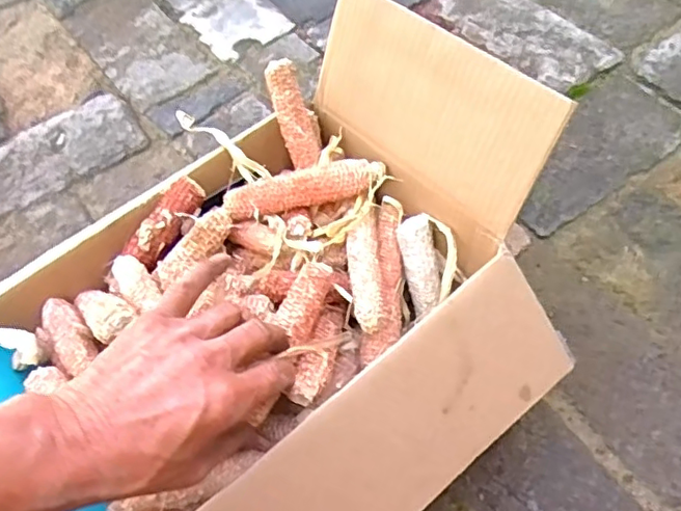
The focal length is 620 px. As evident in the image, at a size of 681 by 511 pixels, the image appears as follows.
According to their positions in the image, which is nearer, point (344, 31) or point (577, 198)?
point (344, 31)

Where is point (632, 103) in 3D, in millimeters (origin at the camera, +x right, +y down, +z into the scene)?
(348, -181, 744)

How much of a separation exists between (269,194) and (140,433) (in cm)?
24.1

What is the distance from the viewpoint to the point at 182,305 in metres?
0.38

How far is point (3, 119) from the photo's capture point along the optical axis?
81.1 cm

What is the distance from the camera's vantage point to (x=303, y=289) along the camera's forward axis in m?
0.47

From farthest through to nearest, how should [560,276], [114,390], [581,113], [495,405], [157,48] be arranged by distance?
[157,48]
[581,113]
[560,276]
[495,405]
[114,390]

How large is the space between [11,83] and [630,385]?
849mm

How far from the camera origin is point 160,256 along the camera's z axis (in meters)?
0.51

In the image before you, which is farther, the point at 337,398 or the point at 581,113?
the point at 581,113

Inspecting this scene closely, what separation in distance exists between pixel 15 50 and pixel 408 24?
691 mm

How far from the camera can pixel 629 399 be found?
1.790 feet

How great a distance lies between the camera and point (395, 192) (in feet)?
1.76

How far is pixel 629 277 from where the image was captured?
0.62m

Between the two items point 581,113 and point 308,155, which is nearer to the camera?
point 308,155

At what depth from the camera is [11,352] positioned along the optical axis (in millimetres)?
460

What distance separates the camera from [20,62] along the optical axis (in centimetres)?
89.0

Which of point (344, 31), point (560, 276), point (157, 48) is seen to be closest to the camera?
point (344, 31)

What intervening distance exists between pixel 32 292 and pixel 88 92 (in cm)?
43.8

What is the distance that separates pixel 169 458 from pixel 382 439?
0.484ft

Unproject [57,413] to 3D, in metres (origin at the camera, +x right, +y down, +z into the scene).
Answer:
(-0.147, 0.082, 0.324)

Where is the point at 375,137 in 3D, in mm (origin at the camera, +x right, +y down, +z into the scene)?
(29, -99, 525)

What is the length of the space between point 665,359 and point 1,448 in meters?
0.53
